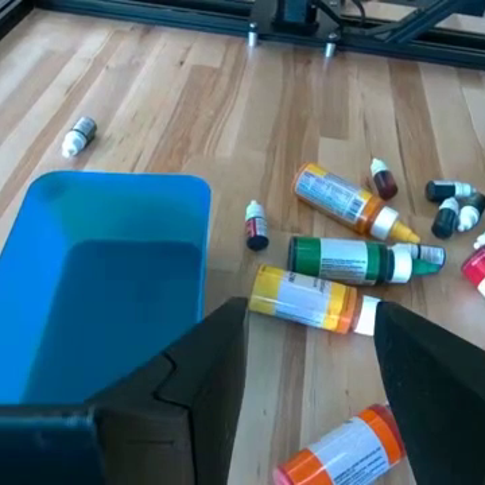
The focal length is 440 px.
the yellow bottle at (311, 299) forward offset from the jaw tips along the gripper's axis = 180 mm
